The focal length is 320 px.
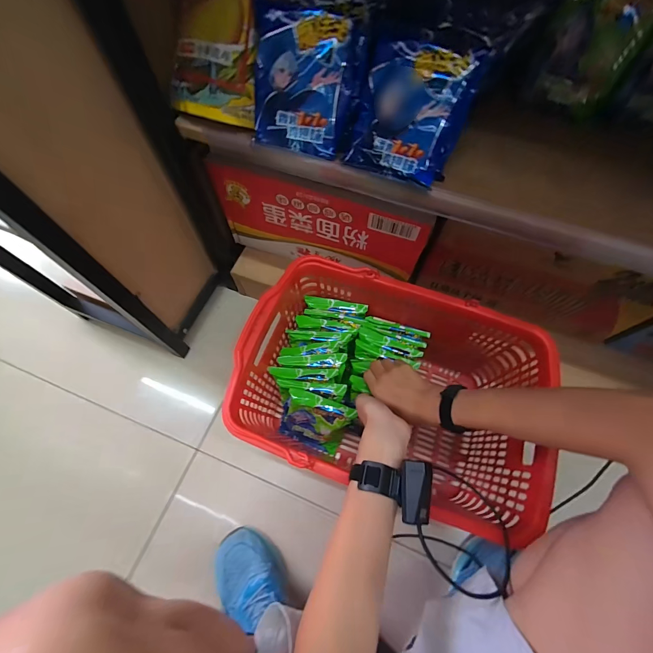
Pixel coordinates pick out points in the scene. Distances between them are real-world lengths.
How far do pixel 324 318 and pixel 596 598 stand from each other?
515mm

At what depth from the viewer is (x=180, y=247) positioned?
0.633 metres

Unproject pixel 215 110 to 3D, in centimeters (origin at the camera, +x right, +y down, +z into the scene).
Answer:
(-15.1, -29.6, 43.5)

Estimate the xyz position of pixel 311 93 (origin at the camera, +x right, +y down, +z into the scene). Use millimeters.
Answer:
(-19, -290, 396)

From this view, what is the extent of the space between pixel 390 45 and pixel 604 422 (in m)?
0.455

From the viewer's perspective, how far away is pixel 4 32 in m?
0.314

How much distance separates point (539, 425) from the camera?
345 mm

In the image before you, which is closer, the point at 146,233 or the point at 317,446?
the point at 146,233

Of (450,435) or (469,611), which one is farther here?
(450,435)

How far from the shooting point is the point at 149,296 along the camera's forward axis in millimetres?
600

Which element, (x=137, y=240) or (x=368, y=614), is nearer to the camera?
(x=368, y=614)

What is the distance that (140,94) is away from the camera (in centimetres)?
40.3

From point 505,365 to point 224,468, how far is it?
0.611m

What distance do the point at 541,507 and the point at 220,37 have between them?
73.8cm

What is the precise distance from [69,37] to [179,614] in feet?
2.043

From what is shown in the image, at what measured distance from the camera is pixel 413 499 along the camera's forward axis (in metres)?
0.371

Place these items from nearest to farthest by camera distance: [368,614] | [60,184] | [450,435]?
[368,614] → [60,184] → [450,435]

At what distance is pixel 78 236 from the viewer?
1.404ft

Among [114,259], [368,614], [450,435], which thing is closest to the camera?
[368,614]

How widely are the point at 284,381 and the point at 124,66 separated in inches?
19.31

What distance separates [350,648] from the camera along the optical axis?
313mm

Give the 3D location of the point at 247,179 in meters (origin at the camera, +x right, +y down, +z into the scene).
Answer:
(-0.146, -0.272, 0.587)

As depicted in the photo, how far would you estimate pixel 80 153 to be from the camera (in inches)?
16.13
